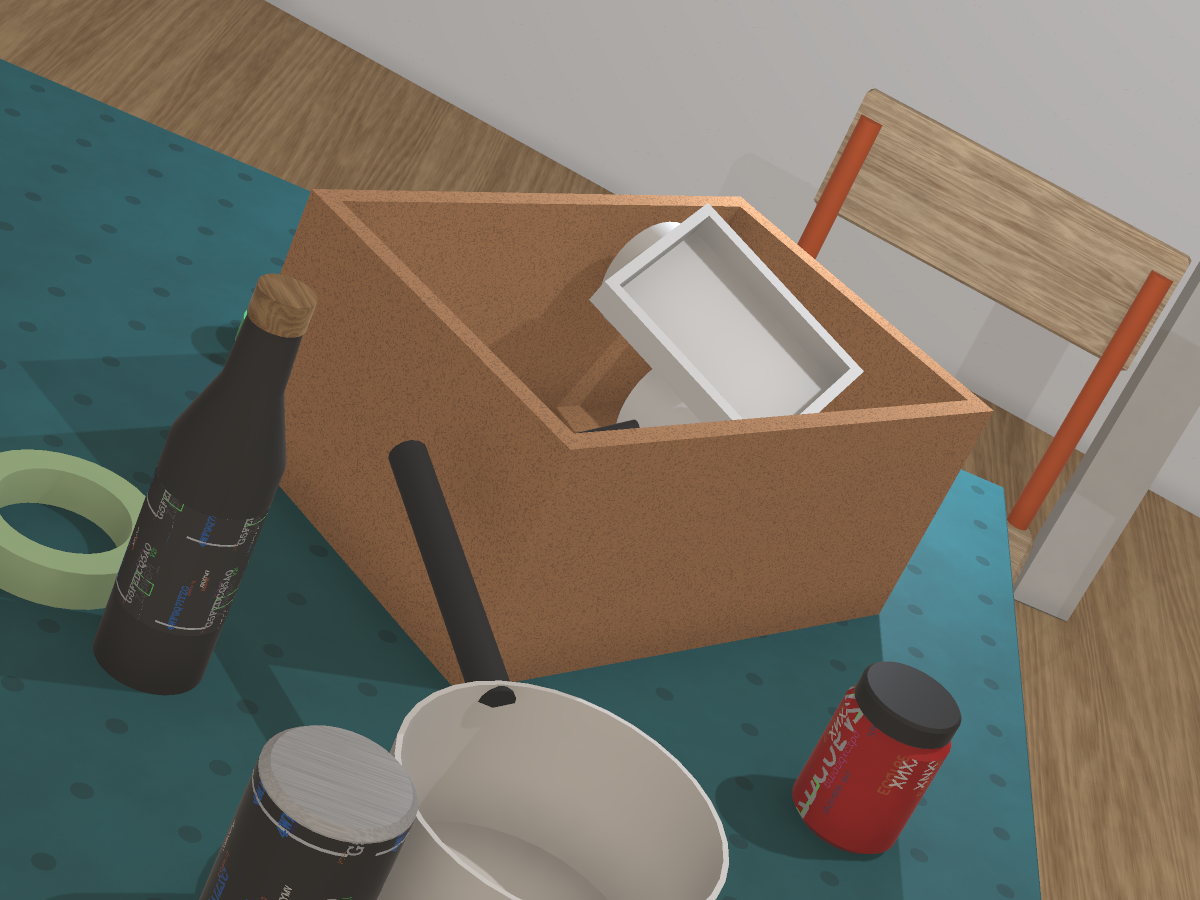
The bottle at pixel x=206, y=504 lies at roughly 1.12 meters from the camera.
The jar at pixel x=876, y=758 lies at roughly 1.27 meters from the camera.
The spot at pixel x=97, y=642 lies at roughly 1.19 meters from the camera.
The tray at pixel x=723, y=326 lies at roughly 1.47 meters from the camera.
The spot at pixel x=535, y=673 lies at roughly 1.33 meters from the camera.
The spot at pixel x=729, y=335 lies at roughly 1.47 meters from the camera.
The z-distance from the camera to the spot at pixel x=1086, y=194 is 4.09 meters.
